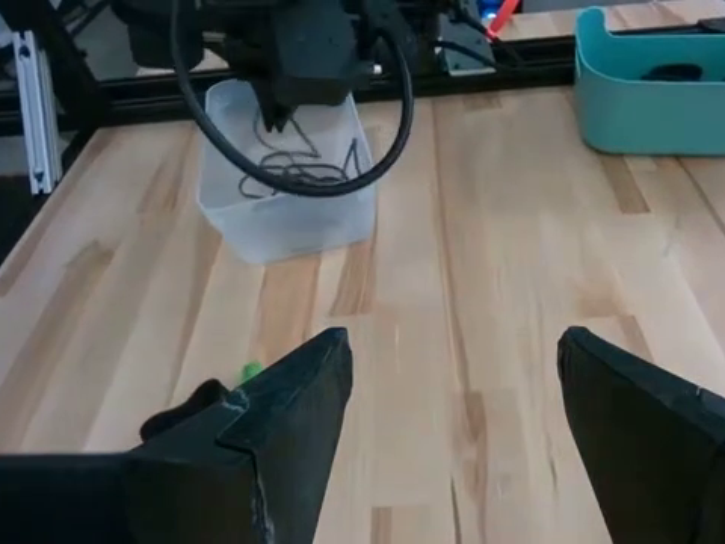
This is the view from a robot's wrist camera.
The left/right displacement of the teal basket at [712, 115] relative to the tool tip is 0.223 metres to the right.
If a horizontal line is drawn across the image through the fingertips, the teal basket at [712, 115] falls above it.
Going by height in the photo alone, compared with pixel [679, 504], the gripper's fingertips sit higher.
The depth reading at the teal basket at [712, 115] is 0.385 metres.
